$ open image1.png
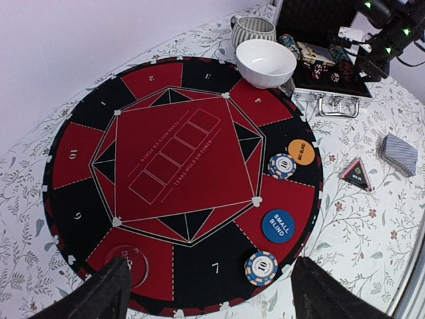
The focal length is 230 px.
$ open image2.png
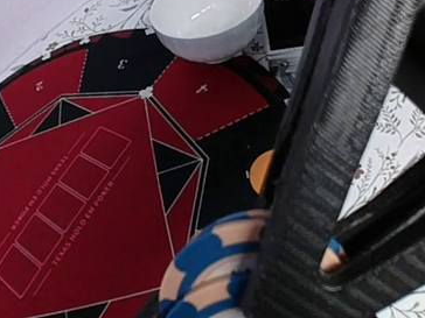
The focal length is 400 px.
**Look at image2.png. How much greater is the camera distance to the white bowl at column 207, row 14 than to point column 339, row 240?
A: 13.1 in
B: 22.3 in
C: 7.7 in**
A

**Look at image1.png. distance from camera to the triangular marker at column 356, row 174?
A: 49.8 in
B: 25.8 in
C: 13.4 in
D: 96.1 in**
C

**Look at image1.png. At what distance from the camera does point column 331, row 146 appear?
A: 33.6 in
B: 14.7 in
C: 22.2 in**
B

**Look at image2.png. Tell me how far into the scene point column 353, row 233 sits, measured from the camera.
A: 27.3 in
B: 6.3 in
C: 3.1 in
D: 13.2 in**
C

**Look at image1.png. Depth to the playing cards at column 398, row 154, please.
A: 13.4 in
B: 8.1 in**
A

